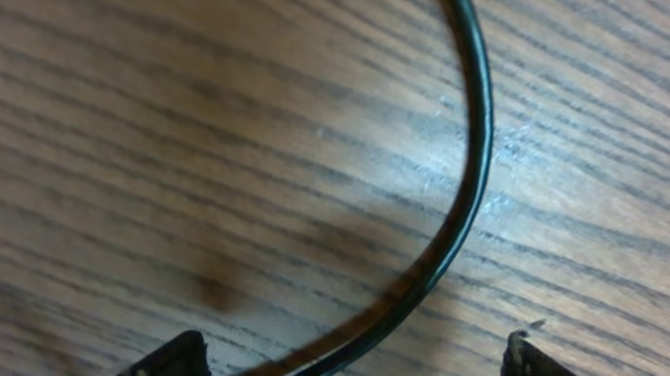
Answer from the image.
what is distance of the spot at x=268, y=218 to the camera
No need to be exact.
=> Around 4 inches
Given 2 inches, is the spot at x=288, y=83 nearer the camera than that?
=> No
What's the camera depth reading for the spot at x=561, y=345? No need to be exact.
=> Around 5 inches
What's the spatial distance between the spot at x=288, y=83 and the spot at x=425, y=329? No need to be exact.
=> Around 3 inches
